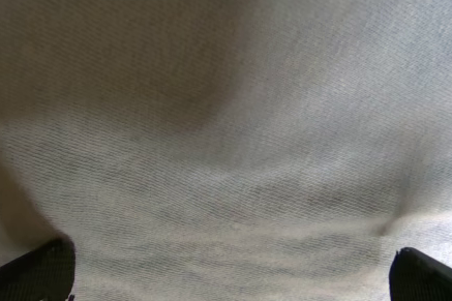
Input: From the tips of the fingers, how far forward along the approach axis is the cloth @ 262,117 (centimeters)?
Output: 0.5
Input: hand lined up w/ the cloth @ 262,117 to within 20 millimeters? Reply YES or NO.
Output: NO
